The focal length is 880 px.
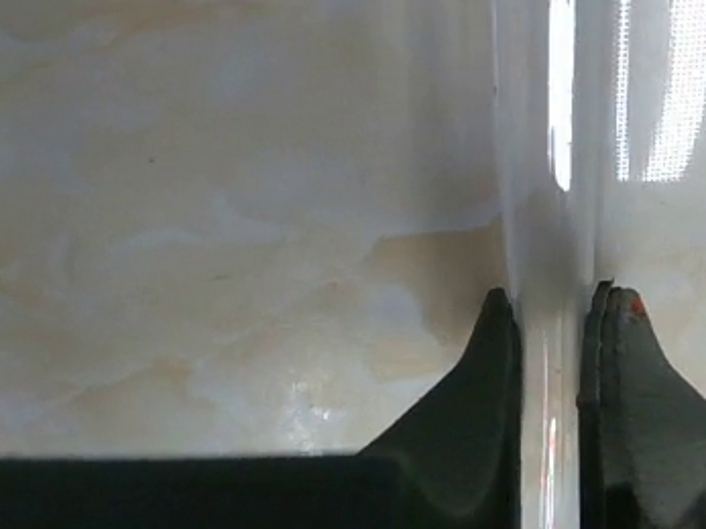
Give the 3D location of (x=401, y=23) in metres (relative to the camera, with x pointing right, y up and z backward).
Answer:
(0.007, 0.033, -0.121)

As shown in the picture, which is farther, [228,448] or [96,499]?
[228,448]

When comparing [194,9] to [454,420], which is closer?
[454,420]

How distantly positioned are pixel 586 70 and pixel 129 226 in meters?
0.070

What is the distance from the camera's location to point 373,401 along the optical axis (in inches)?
6.33

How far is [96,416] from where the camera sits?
0.516ft

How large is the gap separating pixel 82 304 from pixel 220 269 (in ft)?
0.067

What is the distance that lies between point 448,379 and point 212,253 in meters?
0.052

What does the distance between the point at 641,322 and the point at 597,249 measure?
0.094 ft

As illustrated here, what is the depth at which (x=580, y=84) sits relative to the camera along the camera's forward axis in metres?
0.128

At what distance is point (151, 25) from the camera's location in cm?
12.1

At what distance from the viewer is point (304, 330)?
0.150 meters

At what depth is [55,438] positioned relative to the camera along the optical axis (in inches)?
6.27

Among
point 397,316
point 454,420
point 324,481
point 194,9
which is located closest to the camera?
point 324,481

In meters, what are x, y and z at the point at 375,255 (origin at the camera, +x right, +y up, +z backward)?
(0.004, 0.002, -0.143)

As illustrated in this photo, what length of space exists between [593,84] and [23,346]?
0.094 meters

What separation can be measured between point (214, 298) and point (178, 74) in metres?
0.037

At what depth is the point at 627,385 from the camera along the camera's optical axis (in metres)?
0.095

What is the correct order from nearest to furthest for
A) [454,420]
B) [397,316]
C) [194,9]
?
[454,420] → [194,9] → [397,316]

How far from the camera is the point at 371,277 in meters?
0.146

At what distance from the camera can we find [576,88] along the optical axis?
5.06 inches

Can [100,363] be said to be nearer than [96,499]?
No

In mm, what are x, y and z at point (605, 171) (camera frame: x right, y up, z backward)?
(40, 15, -137)
